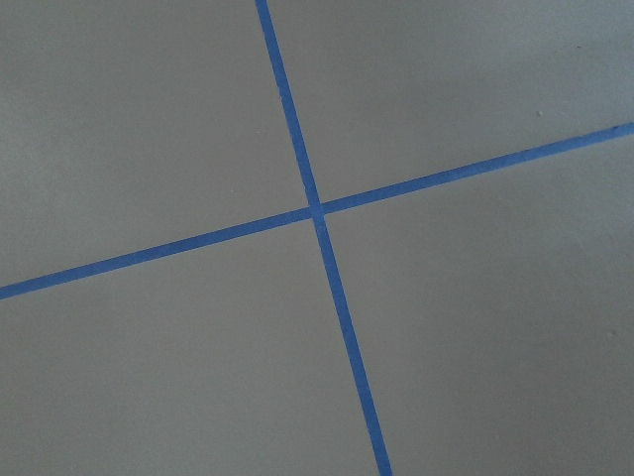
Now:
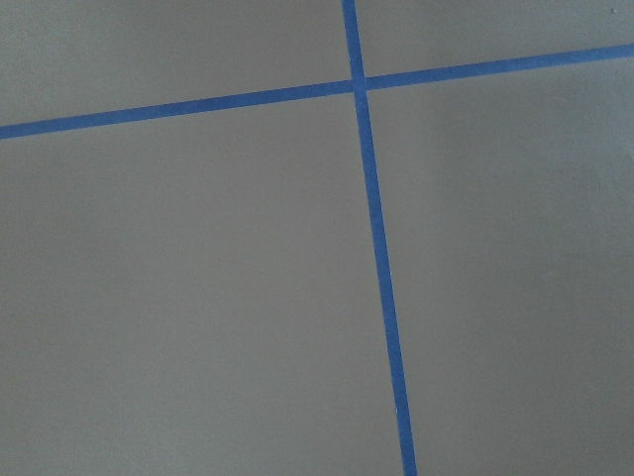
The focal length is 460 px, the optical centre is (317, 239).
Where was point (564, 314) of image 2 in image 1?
[541, 404]
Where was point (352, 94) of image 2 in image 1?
[310, 220]
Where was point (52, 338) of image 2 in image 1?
out of view
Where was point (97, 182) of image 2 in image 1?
[81, 332]
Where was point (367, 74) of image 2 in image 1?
[322, 200]
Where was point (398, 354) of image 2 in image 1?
[388, 465]
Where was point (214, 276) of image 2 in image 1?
[200, 409]
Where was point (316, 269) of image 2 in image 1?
[297, 390]
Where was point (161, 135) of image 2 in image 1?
[138, 280]
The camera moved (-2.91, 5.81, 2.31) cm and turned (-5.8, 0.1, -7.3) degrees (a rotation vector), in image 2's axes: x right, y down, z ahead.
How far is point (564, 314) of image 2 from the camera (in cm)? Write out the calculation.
Match in image 1: (541, 404)
Lens distortion: small
Corrected for the turn = (541, 404) rotated by (5.8, -0.1, 7.3) degrees = (514, 379)
Parallax in y = 379 - 314 = 65 px
Pixels from centre = 379 - 239 = 140 px
Depth = (focal length · move down - pixels from centre · move ahead) / parallax = (460 · 5.81 - 140 · 2.31) / 65 = (2672.6 - 323.4) / 65 = 2349.2 / 65 = 36.1 cm
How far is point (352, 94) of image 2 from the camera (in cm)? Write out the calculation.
Match in image 1: (310, 220)
Lens distortion: small
Corrected for the turn = (310, 220) rotated by (5.8, -0.1, 7.3) degrees = (315, 172)
Parallax in y = 172 - 94 = 78 px
Pixels from centre = 172 - 239 = -67 px
Depth = (focal length · move down - pixels from centre · move ahead) / parallax = (460 · 5.81 - (-67) · 2.31) / 78 = (2672.6 - (-154.77)) / 78 = 2827.37 / 78 = 36.2 cm
